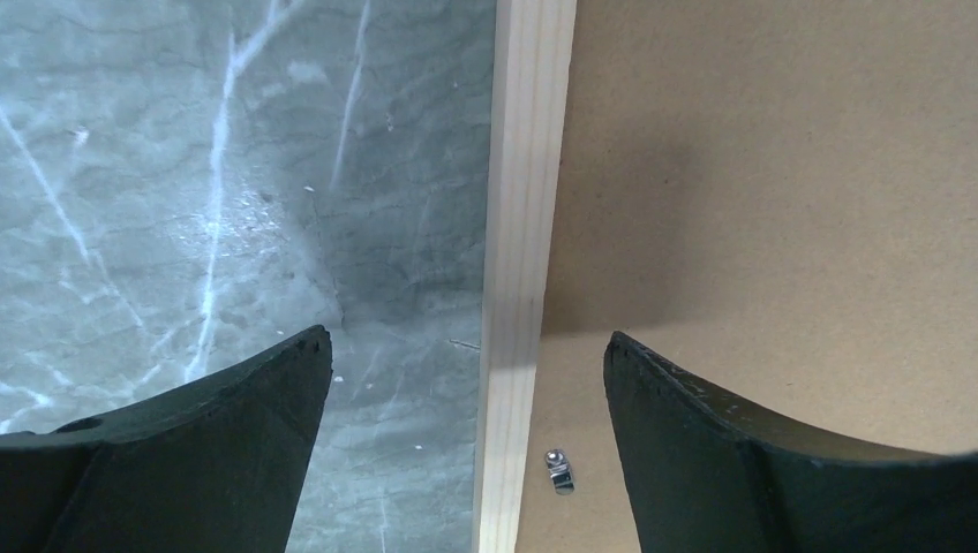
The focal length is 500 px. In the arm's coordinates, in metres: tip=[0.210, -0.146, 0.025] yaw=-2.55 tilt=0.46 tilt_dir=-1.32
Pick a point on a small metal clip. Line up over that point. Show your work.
Small metal clip: pixel (558, 466)
Spot straight below the gripper: (460, 309)
Offset right in the picture ≈ 0.039 m
Offset up in the picture ≈ -0.074 m
Picture right, in the arm's axes = (cos(yaw), sin(yaw)) = (cos(-2.55), sin(-2.55)) = (-0.830, -0.558)
Picture up, in the arm's axes = (-sin(yaw), cos(yaw)) = (0.558, -0.830)
Move = offset right × picture right + offset up × picture up = 0.039 × (-0.830, -0.558) + (-0.074) × (0.558, -0.830) = (-0.074, 0.040) m
Target = tip + move = (0.210, -0.146) + (-0.074, 0.040) = (0.136, -0.106) m
Length of the move = √((-0.074)² + 0.040²) = 0.084 m
Lined up before the move (within 0.02 m)? 0.084 ≥ 0.02, so no
